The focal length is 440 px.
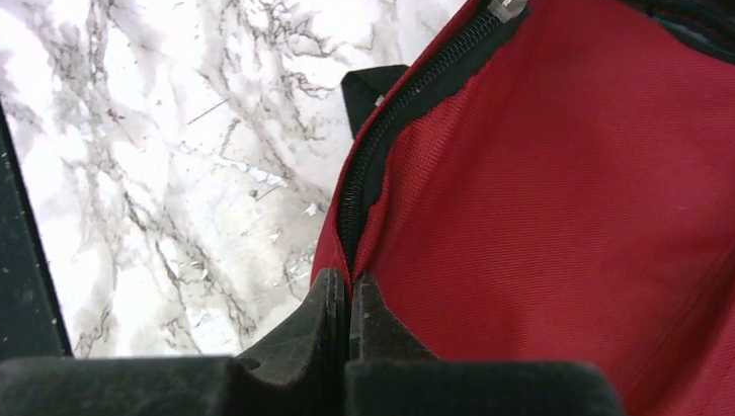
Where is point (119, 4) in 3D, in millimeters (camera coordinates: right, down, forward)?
(-175, -144, 312)

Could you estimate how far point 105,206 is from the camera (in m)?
0.286

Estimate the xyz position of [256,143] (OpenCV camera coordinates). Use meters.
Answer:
(-0.070, -0.041, 0.280)

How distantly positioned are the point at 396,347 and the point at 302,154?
0.208 m

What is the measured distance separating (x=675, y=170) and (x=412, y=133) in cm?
14.7

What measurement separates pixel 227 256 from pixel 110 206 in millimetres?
89

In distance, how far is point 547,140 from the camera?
21.6cm

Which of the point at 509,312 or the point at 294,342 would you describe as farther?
the point at 509,312

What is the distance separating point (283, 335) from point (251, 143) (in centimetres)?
21.1

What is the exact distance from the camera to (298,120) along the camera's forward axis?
279mm

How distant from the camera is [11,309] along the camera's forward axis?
11.04 inches

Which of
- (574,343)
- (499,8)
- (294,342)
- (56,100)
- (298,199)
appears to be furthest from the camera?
(56,100)

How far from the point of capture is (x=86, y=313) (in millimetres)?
275

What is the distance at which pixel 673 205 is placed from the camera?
0.673ft

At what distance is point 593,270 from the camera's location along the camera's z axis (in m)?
0.202

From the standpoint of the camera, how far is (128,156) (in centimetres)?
29.1

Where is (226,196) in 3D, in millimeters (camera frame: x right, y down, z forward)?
(-89, -7, 277)

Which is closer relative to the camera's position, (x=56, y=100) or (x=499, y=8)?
(x=499, y=8)

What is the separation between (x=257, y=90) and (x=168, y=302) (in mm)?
145

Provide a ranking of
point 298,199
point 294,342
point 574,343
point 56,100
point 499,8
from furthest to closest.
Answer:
point 56,100, point 298,199, point 574,343, point 499,8, point 294,342

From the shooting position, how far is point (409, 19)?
28.0 centimetres

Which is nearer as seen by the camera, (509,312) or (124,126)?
(509,312)

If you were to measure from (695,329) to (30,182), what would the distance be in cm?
39.3
